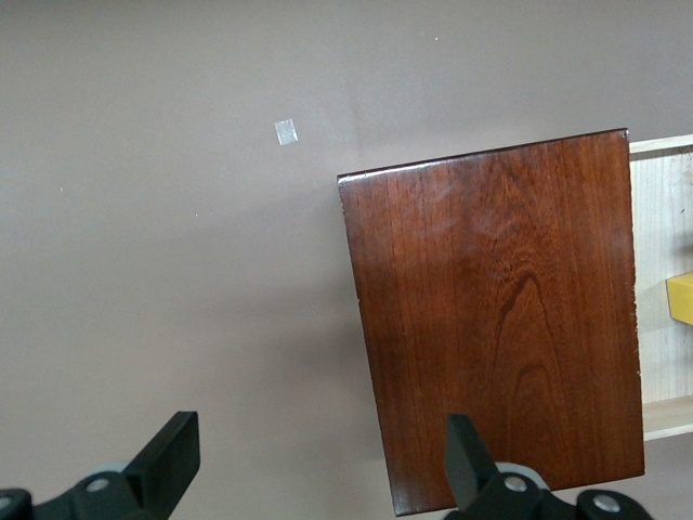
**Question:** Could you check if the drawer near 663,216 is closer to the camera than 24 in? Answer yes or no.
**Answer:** Yes

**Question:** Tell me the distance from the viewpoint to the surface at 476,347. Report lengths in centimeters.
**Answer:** 39.0 cm

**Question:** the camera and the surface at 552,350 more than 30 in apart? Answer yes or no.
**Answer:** No

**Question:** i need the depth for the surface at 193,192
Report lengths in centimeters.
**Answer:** 56.7 cm

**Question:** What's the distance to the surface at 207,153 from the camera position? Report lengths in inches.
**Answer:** 22.0 in

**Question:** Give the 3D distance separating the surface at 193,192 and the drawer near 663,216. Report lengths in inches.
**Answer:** 22.7 in

